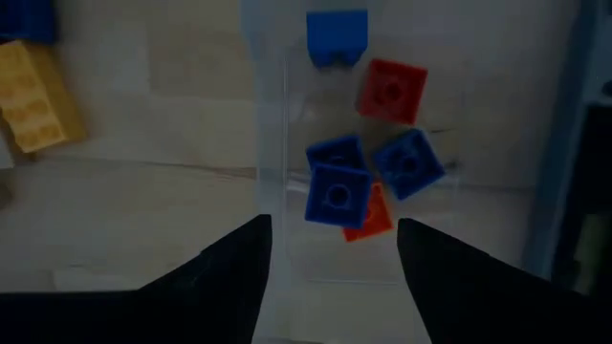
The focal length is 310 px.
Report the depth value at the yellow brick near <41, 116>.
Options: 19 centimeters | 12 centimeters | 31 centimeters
19 centimeters
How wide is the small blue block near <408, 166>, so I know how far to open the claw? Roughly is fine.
3 centimeters
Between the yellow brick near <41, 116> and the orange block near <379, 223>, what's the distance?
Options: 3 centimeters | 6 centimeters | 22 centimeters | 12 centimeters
22 centimeters
